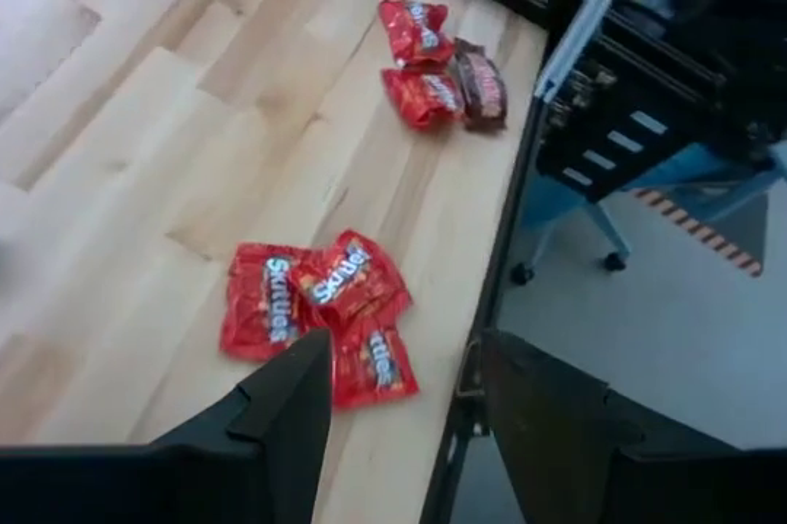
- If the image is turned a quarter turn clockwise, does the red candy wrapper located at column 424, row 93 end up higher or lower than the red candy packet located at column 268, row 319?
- lower
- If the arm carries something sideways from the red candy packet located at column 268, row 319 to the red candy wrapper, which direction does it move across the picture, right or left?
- right
